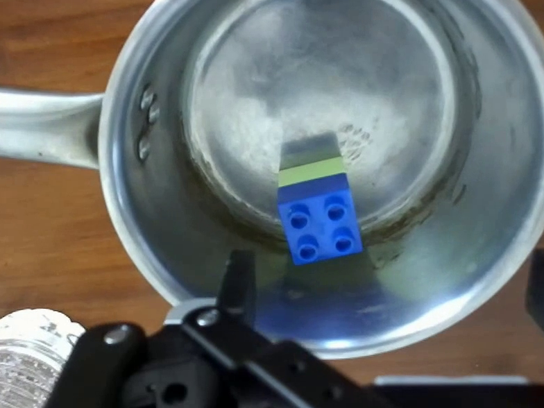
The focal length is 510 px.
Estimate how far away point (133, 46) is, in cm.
14.3
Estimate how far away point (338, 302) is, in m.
0.220
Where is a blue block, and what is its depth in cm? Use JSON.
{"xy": [314, 202], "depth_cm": 20.5}
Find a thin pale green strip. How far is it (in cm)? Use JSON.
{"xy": [327, 167], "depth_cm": 22.7}
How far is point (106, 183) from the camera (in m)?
0.168
